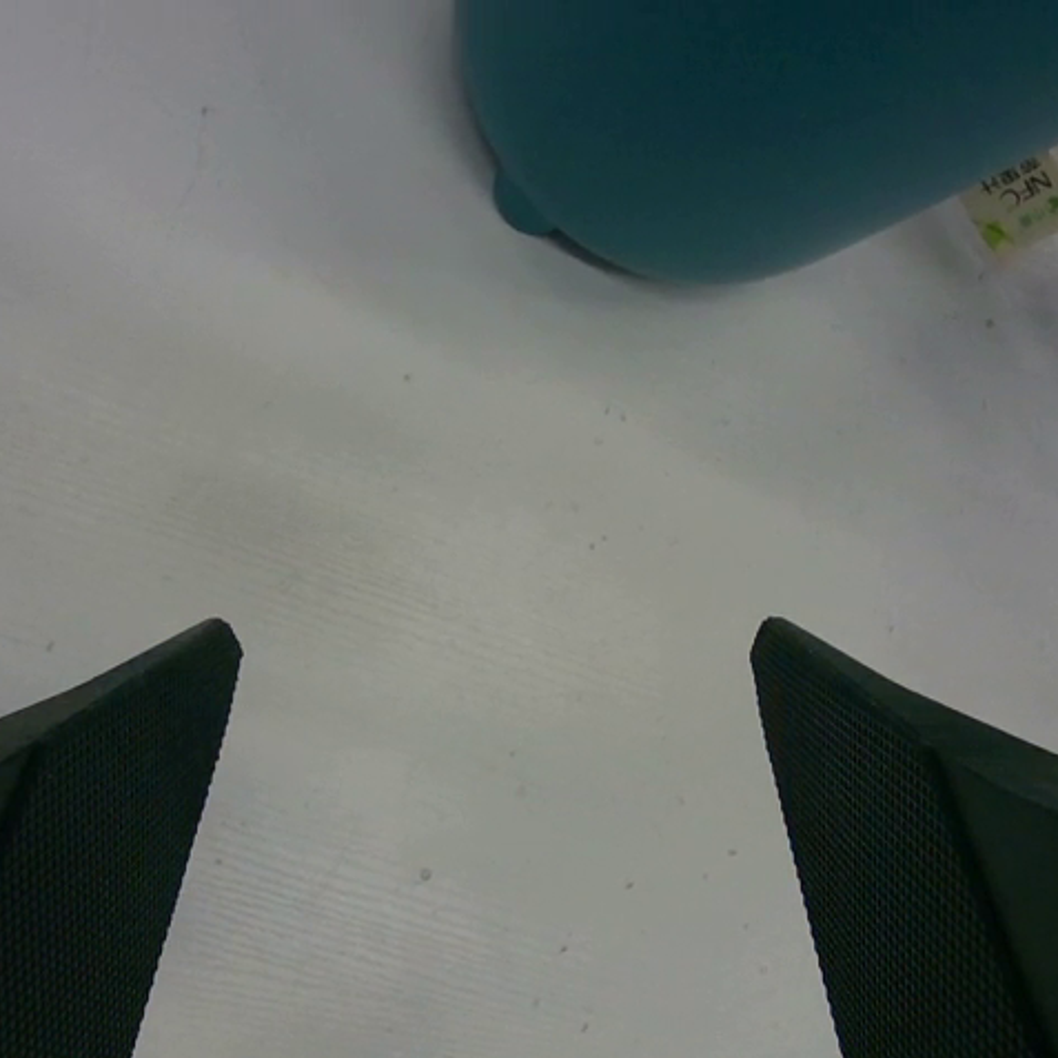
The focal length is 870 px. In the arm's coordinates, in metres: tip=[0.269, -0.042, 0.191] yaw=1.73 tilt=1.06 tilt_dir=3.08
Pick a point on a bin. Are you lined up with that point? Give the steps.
Bin: pixel (806, 114)
Where the gripper would land if lowered straight down: (324, 688)
Error right in the picture ≈ 0.098 m
Error up in the picture ≈ 0.151 m
Picture right, in the arm's axes = (cos(yaw), sin(yaw)) = (cos(1.73), sin(1.73)) = (-0.159, 0.987)
Picture up, in the arm's axes = (-sin(yaw), cos(yaw)) = (-0.987, -0.159)
Move = error right × picture right + error up × picture up = 0.098 × (-0.159, 0.987) + 0.151 × (-0.987, -0.159) = (-0.165, 0.073) m
Goal = tip + move = (0.269, -0.042) + (-0.165, 0.073) = (0.104, 0.031) m
Distance to move = √((-0.165)² + 0.073²) = 0.180 m
Lined up (within 0.02 m)? 0.180 ≥ 0.02, so no
